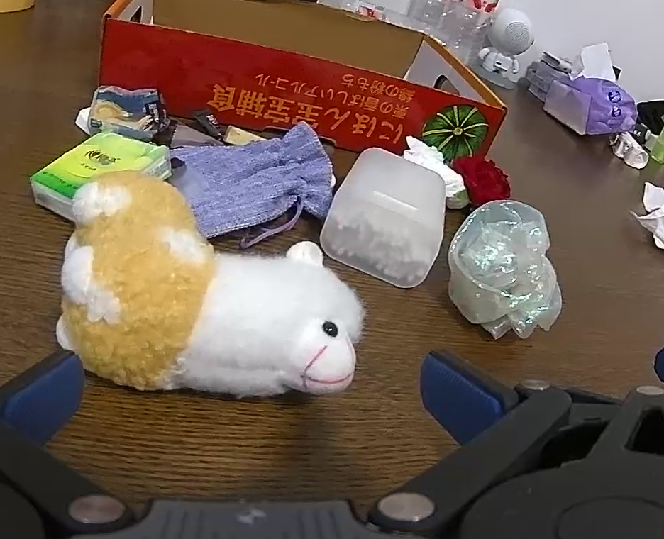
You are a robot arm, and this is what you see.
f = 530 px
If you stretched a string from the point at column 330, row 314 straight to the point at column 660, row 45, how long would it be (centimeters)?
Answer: 109.6 centimeters
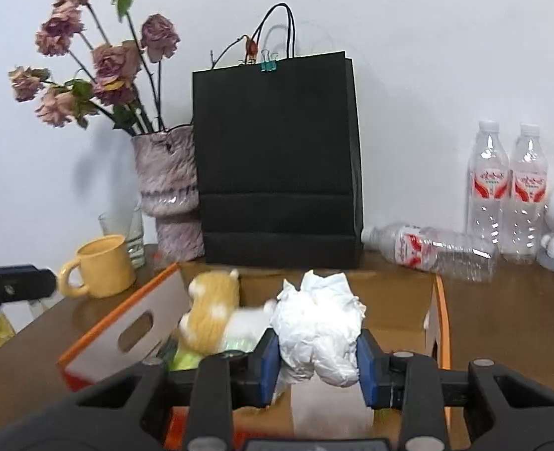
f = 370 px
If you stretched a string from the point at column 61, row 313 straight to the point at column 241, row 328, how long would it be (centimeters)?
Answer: 36.1 centimeters
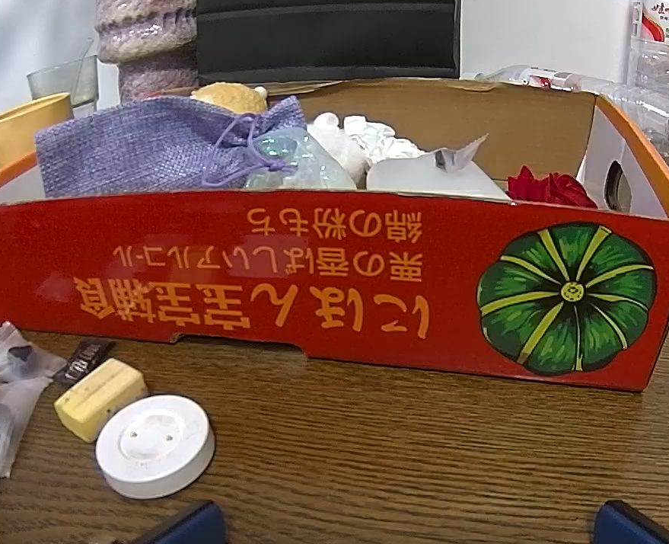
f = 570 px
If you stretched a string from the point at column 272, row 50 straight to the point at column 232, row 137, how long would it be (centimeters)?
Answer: 29.1 centimeters
